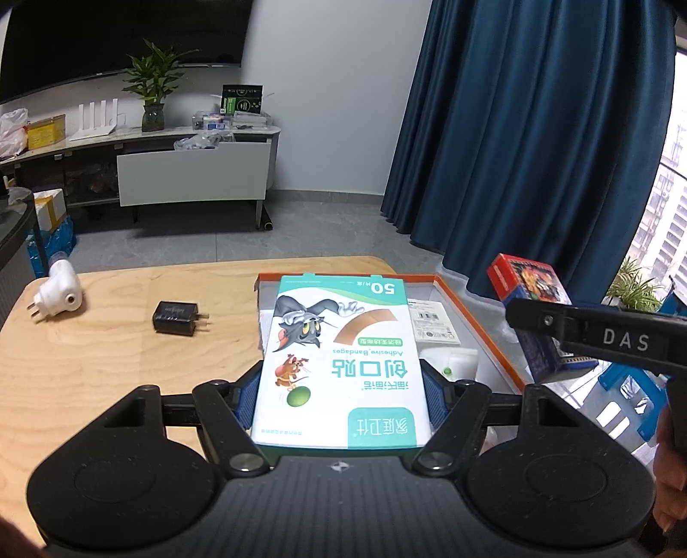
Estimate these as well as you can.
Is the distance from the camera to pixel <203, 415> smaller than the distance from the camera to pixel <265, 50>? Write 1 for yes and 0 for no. 1
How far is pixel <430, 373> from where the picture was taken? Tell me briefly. Pixel <430, 373> appears at a camera distance of 12.8 centimeters.
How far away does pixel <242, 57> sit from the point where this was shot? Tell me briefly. Along the camera's viewing axis, pixel <242, 57> is 116.8 centimeters out.
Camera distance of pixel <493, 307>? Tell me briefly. The depth of pixel <493, 307> is 121.3 centimeters.
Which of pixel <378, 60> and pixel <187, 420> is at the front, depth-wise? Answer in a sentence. Between pixel <378, 60> and pixel <187, 420>, the one closer to the camera is pixel <187, 420>.
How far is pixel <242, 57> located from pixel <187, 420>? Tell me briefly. The distance of pixel <242, 57> from pixel <187, 420> is about 165.3 centimeters.
